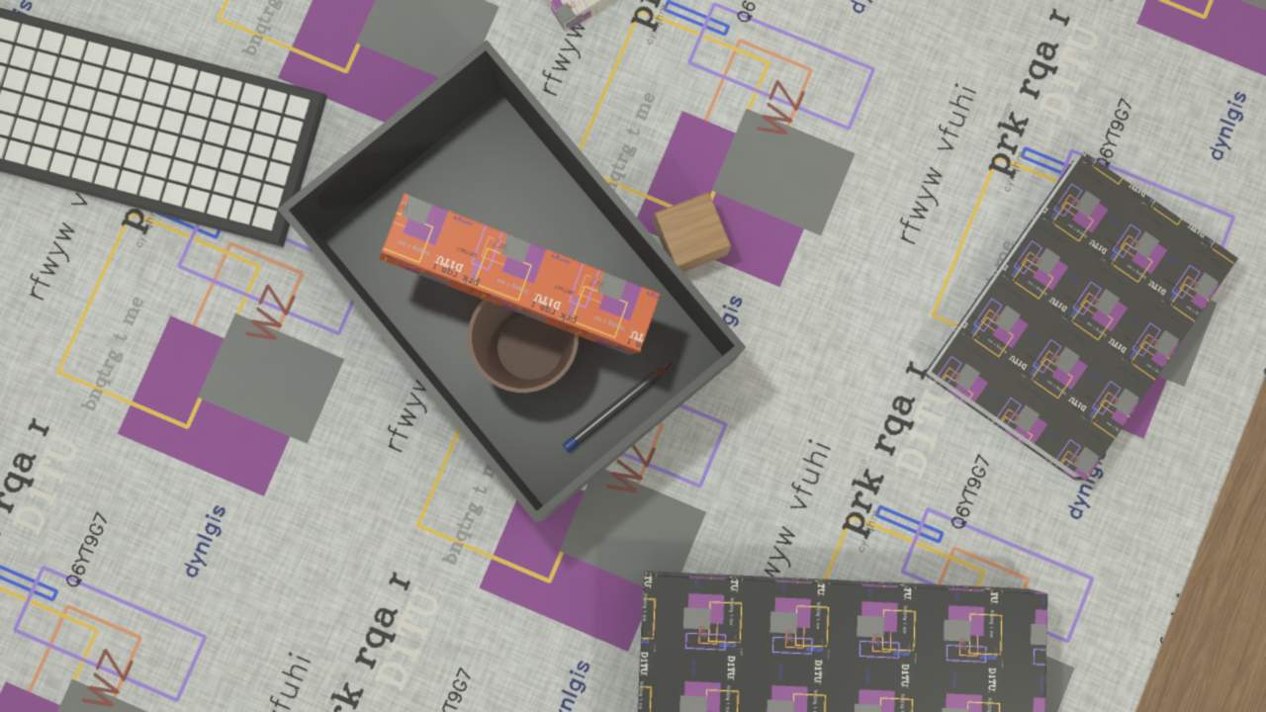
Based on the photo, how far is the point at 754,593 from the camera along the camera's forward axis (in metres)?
1.143

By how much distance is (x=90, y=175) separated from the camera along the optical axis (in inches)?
47.64

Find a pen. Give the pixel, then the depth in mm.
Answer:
(614, 408), 1199 mm

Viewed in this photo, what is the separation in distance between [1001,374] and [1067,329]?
64 mm

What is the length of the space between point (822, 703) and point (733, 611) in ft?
0.317

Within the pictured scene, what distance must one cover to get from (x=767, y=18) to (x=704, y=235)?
8.01 inches

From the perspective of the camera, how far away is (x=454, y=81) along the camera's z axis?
1.125m

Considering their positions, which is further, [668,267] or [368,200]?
[368,200]

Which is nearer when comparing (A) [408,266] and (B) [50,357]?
(A) [408,266]

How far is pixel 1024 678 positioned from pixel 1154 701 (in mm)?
1090

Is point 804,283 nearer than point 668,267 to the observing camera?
No

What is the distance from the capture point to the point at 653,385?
1.210 m

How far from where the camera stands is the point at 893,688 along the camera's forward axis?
113.7 cm

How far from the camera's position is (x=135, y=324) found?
47.90 inches

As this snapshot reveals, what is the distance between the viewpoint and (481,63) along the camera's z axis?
1134mm

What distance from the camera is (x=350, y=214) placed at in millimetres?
1222

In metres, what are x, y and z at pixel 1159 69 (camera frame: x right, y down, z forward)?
(0.436, -0.237, 1.236)

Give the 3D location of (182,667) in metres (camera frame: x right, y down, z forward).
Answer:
(-0.360, 0.248, 1.193)

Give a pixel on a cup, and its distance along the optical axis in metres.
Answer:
[518, 348], 1.208 metres
